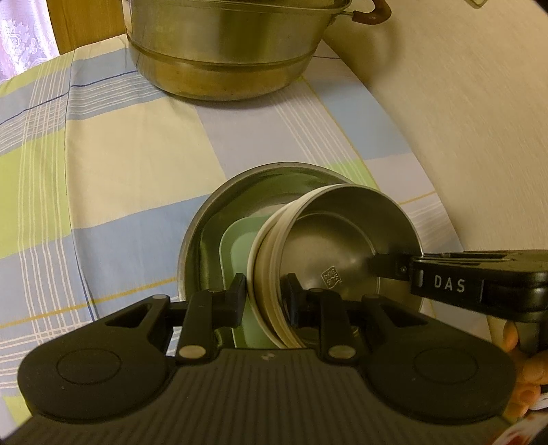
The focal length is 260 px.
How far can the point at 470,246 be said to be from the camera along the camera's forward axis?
30.9 cm

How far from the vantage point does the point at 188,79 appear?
0.786 ft

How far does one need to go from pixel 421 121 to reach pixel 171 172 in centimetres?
36.6

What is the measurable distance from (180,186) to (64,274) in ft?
0.494

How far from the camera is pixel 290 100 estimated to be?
325 mm

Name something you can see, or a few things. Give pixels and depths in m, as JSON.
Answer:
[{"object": "steel bowl", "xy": [346, 240], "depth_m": 0.188}, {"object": "big steel pot", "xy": [226, 51], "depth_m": 0.209}, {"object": "beige wall", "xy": [462, 120], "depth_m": 0.263}, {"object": "large steel plate", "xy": [219, 212], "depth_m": 0.216}, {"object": "checked tablecloth", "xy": [102, 154], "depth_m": 0.234}, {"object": "pale green square plate", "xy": [236, 246], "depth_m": 0.230}]

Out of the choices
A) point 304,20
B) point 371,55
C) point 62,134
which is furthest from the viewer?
point 371,55

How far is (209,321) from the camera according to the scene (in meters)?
0.078

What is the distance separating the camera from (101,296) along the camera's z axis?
0.188m

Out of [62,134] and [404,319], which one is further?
[62,134]

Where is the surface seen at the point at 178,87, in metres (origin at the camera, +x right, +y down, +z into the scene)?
(-0.102, -0.149, 0.254)

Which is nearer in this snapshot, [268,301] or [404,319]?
[404,319]

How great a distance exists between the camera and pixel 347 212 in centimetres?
18.1

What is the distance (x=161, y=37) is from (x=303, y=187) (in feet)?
0.687

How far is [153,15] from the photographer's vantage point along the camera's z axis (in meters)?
0.166

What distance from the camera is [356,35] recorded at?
0.361m

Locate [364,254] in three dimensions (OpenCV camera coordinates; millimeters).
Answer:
(75, 29, 188)

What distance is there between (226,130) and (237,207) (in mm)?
108
